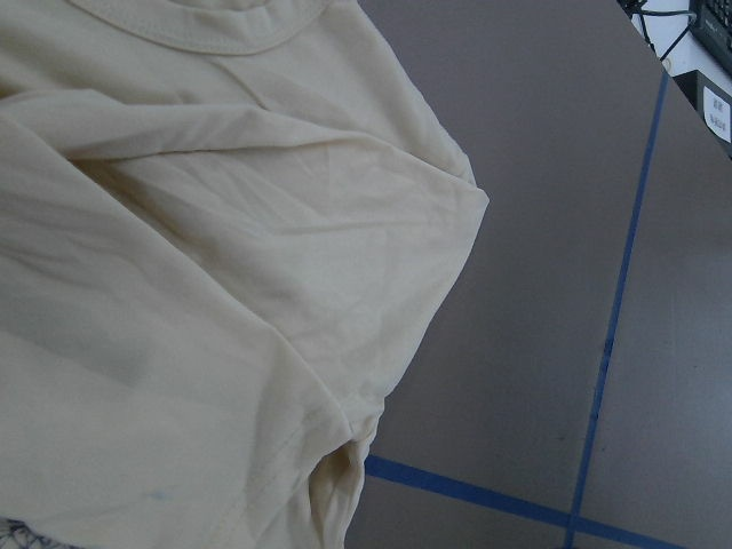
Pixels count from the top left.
(1) What's the range from the camera to the point at column 160, row 130?
Solution: 21cm
(2) What is the depth value of the point at column 220, row 343?
Solution: 22cm
(3) Looking at this photo, is the point at column 709, row 90 or the point at column 657, row 119 farther from where the picture was taken?
Solution: the point at column 709, row 90
(4) Which of the two, the point at column 694, row 447 or the point at column 114, row 475, is further from the camera?
Solution: the point at column 694, row 447
